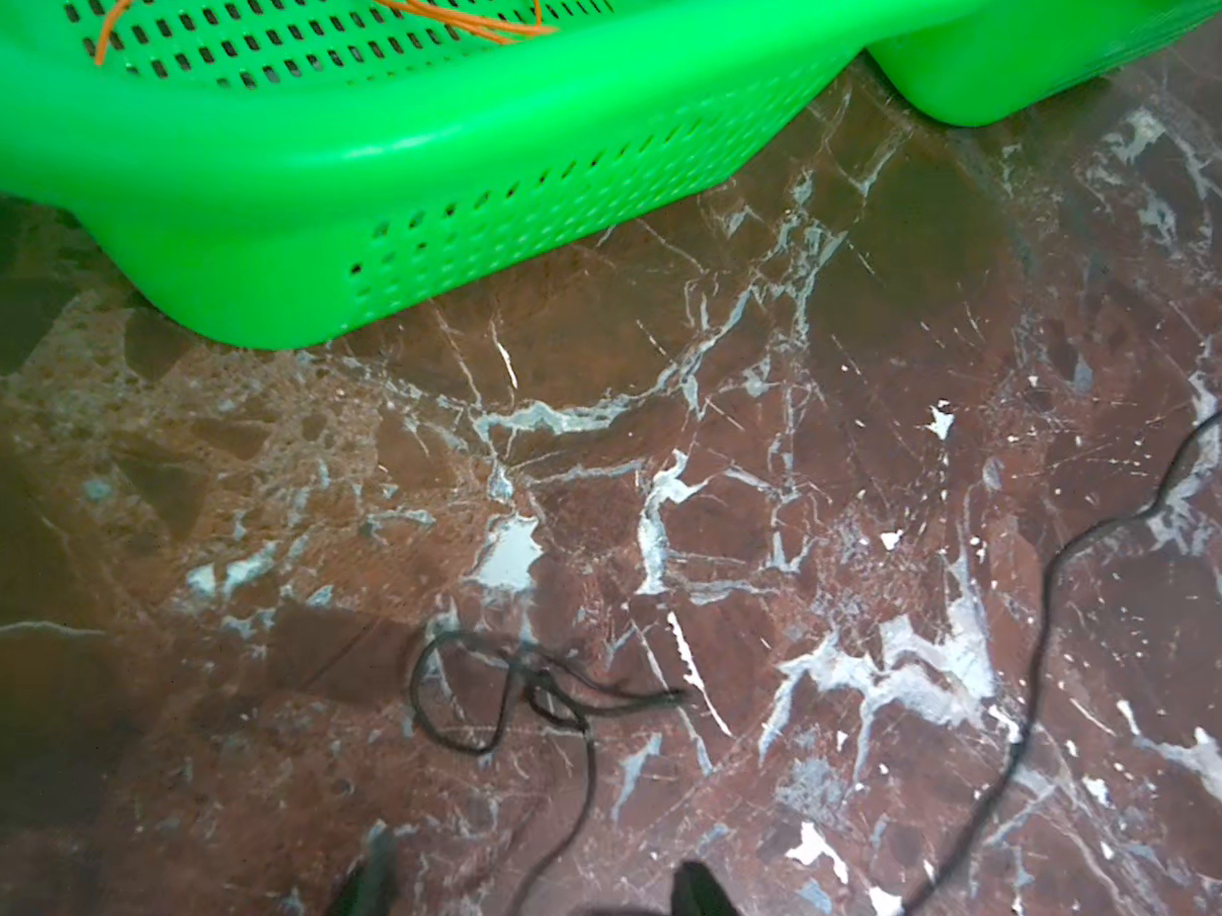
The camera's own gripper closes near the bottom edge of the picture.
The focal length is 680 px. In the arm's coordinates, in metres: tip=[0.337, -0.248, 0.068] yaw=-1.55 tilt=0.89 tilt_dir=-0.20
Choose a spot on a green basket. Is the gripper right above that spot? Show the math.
Green basket: pixel (307, 157)
Going straight down, the gripper lands at: (454, 877)
Offset right in the picture: about -0.036 m
Offset up in the picture: about 0.077 m
Picture right, in the arm's axes = (cos(yaw), sin(yaw)) = (cos(-1.55), sin(-1.55)) = (0.021, -1.000)
Picture up, in the arm's axes = (-sin(yaw), cos(yaw)) = (1.000, 0.021)
Move = offset right * picture right + offset up * picture up = -0.036 * (0.021, -1.000) + 0.077 * (1.000, 0.021) = (0.076, 0.038) m
Goal = tip + move = (0.337, -0.248) + (0.076, 0.038) = (0.413, -0.210) m
Length of the move = sqrt(0.076^2 + 0.038^2) = 0.085 m
Lined up (within 0.02 m)? 0.085 >= 0.02, so no
